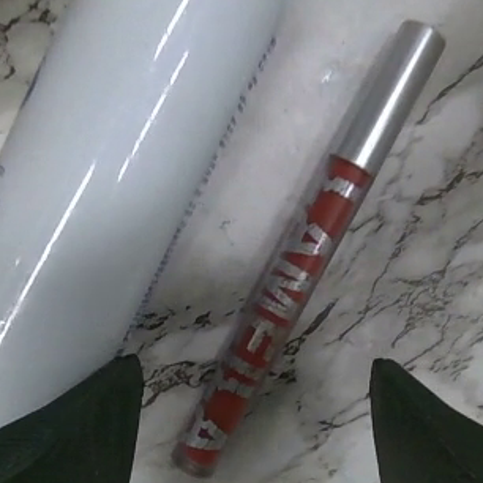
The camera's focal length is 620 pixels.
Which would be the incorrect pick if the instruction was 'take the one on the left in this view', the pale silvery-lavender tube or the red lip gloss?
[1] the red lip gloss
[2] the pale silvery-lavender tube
[1] the red lip gloss
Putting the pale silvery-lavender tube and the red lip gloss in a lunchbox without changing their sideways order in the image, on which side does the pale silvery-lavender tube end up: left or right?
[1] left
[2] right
[1] left
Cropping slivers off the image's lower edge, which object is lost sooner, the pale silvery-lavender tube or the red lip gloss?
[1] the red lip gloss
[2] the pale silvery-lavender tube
[1] the red lip gloss
